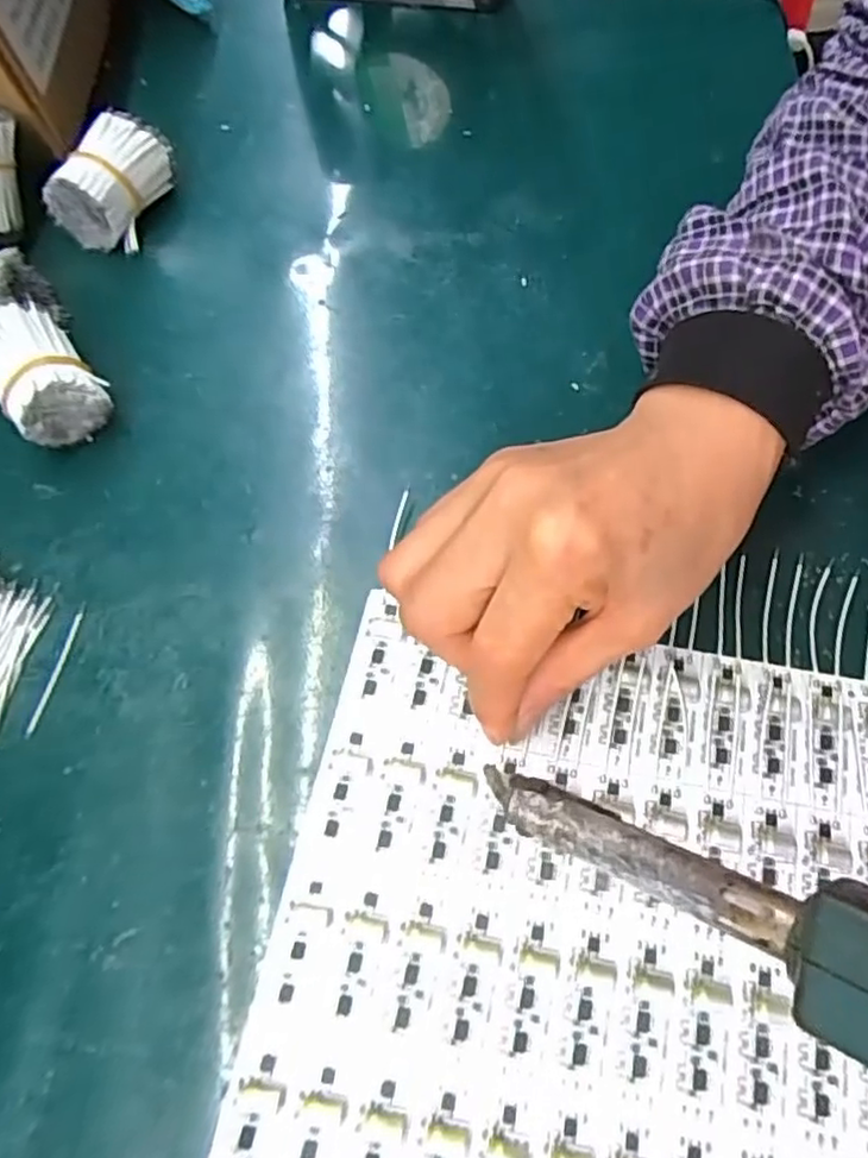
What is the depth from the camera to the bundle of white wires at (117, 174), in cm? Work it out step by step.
Edge pixels: (150, 125), (80, 246)
Physical span across the line of sight: about 6.1 cm
Span in the image = sqrt((150 - 80)^2 + (246 - 125)^2) = 140 px
Focal length: about 750 px
Distance = focal length * physical span / span in the image = 750 * 6.1 / 140 = 32.7 cm
